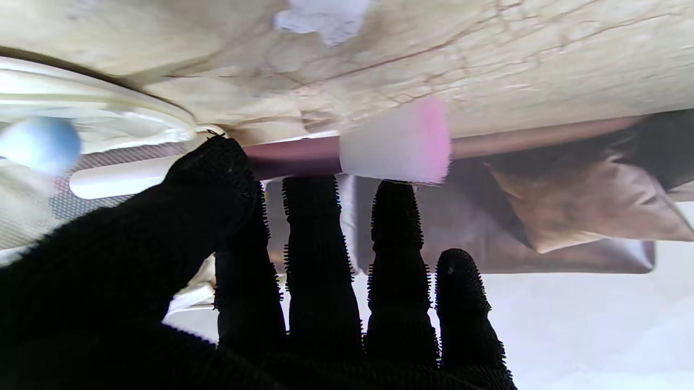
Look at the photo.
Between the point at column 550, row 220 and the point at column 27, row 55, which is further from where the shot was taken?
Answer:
point at column 550, row 220
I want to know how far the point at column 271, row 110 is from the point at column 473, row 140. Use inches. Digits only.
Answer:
14.9
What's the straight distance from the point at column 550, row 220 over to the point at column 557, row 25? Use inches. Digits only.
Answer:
15.4
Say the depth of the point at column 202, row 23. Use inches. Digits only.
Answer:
3.8
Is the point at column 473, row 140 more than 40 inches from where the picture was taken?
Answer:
no
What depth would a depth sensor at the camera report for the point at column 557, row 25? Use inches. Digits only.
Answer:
4.8
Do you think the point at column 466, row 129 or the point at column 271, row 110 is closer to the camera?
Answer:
point at column 271, row 110
